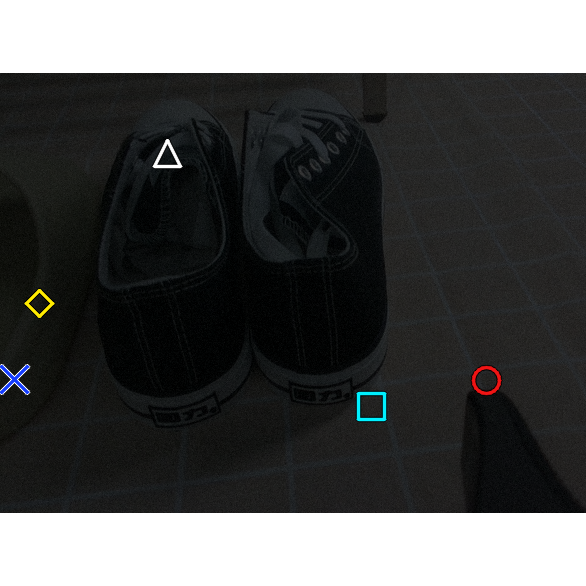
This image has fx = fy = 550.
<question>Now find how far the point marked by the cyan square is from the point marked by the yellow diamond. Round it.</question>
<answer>About 7 in</answer>
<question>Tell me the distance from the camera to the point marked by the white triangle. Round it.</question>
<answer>About 12 in</answer>
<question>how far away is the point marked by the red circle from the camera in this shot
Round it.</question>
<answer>About 11 in</answer>
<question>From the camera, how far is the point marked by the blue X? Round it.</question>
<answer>About 10 in</answer>
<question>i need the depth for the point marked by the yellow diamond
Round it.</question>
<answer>About 11 in</answer>
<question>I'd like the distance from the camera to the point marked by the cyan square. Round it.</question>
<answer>About 11 in</answer>
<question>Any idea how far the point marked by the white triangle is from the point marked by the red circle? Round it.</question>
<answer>About 8 in</answer>
